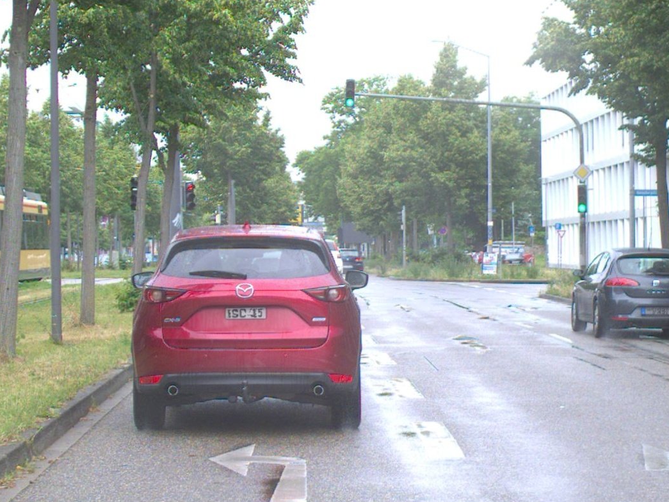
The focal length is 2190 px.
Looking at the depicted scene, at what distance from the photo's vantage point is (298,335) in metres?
16.6

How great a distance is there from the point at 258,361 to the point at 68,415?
1710 millimetres

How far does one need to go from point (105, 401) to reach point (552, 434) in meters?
4.19

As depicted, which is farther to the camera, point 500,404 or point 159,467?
point 500,404

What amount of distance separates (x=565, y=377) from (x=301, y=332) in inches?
332

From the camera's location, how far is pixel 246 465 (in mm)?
14967

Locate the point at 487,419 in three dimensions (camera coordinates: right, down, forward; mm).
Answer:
(1325, 1446, 18968)

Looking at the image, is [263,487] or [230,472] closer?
[263,487]

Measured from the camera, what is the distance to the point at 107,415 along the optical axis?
19.3 meters

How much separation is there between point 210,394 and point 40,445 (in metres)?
1.95

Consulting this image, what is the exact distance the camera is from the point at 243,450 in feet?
53.2

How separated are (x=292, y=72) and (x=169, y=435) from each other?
123ft

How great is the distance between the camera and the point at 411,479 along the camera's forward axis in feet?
46.7

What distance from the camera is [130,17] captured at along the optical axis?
104ft

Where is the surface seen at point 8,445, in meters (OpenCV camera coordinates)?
(-2.17, 1.28, 14.54)

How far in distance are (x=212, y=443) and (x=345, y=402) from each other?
3.58 feet

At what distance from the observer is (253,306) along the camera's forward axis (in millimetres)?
16511

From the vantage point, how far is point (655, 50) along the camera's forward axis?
5208 centimetres

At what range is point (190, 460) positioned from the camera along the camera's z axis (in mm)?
15426

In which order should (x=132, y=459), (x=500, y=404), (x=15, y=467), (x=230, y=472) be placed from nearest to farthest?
(x=15, y=467) < (x=230, y=472) < (x=132, y=459) < (x=500, y=404)

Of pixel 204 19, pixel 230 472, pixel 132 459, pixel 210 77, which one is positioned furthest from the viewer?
pixel 210 77

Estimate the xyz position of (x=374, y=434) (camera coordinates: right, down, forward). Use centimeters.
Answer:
(31, 142, 1710)

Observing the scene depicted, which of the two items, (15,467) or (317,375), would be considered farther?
(317,375)
